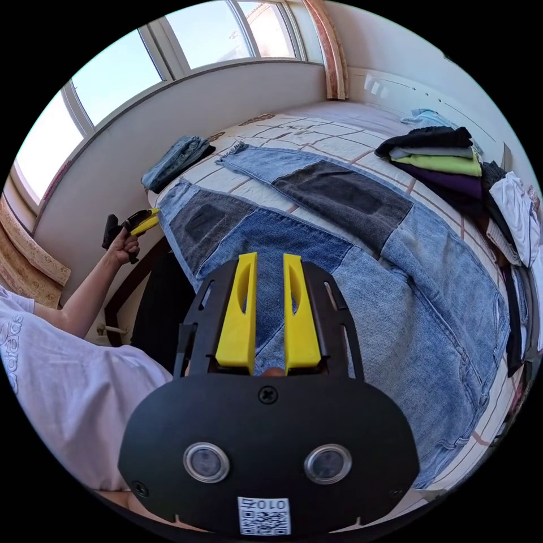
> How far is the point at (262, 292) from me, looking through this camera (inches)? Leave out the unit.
9.5
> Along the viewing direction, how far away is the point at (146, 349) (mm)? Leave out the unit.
317
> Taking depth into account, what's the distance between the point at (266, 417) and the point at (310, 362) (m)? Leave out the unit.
0.029
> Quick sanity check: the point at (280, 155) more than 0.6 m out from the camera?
no
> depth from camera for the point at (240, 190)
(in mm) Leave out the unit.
368
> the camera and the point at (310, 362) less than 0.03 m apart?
no
